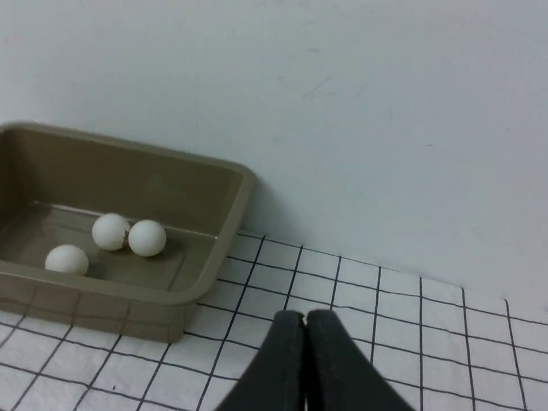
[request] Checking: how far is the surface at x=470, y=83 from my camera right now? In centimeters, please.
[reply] 46.5 centimeters
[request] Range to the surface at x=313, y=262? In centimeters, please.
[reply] 60.6 centimeters
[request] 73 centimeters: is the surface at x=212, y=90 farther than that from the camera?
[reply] no
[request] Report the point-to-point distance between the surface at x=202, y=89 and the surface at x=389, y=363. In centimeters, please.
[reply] 33.8 centimeters
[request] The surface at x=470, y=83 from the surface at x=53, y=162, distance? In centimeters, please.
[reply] 46.2 centimeters
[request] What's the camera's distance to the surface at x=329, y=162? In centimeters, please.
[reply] 55.7 centimeters
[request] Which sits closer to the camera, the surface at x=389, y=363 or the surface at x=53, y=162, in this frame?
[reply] the surface at x=389, y=363
